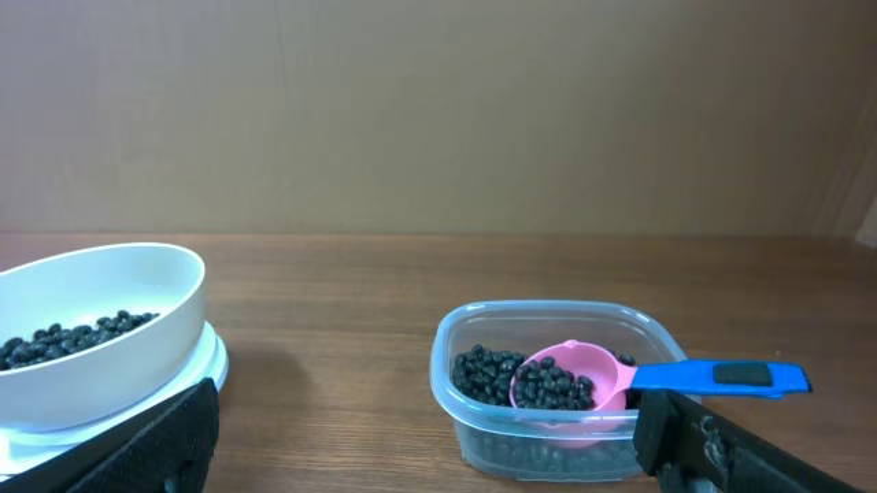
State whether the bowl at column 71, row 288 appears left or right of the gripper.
Left.
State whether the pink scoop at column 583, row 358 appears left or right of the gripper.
Right.
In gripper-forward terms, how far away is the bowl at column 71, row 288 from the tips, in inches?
9.5 in.
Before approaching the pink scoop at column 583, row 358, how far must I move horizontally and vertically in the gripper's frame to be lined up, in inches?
Right by 4.2 in, down by 5.4 in.
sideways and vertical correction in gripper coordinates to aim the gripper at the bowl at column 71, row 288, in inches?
Left by 11.9 in, down by 4.4 in.
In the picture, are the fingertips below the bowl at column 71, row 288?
Yes.
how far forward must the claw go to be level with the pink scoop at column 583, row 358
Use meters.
0.187 m.
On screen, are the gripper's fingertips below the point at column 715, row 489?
No.
